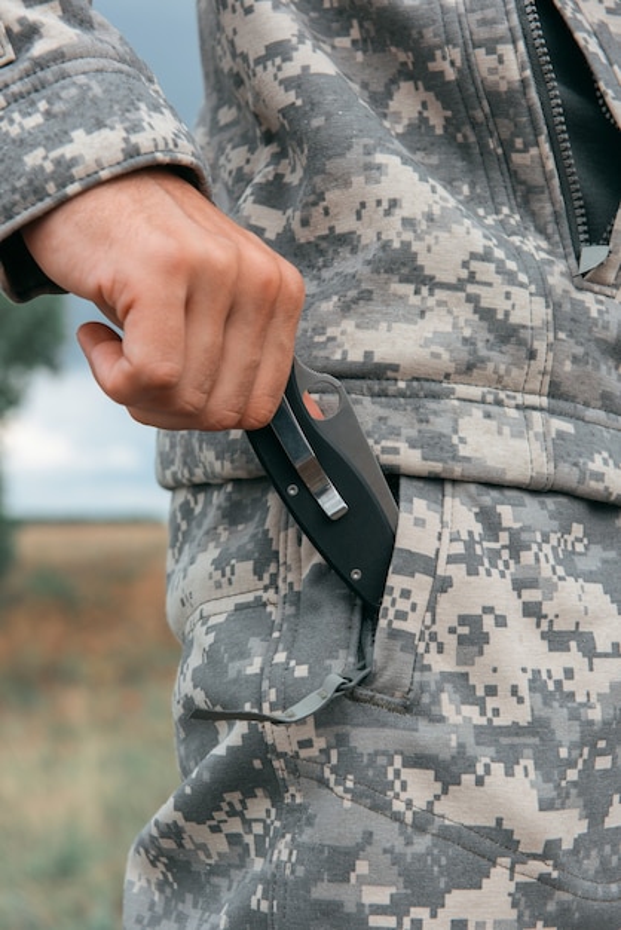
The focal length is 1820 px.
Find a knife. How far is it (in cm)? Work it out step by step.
Position in the image: (330, 480)
Edges: (294, 361), (378, 602)
Span in the image = sqrt((378 - 294)^2 + (602 - 361)^2) = 255 px
Real span ≈ 9.3 cm
Depth = focal length * real span / span in the image = 1820 * 9.3 / 255 = 66.4 cm
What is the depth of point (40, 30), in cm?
64.1
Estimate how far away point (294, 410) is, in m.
0.658
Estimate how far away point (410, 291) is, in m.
0.690
